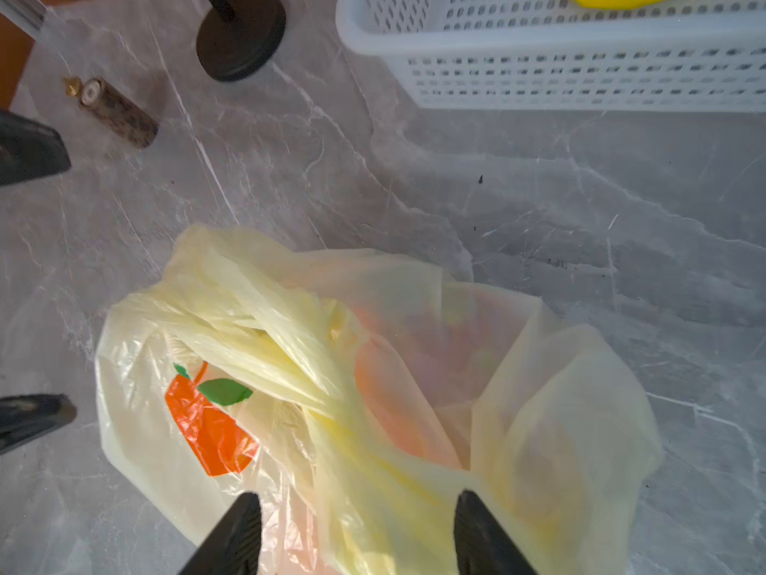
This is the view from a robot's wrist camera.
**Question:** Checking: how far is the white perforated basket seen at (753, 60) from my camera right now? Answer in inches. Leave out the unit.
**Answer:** 7.8

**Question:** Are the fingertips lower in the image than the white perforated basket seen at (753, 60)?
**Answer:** Yes

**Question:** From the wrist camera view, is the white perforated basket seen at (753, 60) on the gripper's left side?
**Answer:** No

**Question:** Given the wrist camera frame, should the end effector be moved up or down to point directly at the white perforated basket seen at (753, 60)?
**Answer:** up

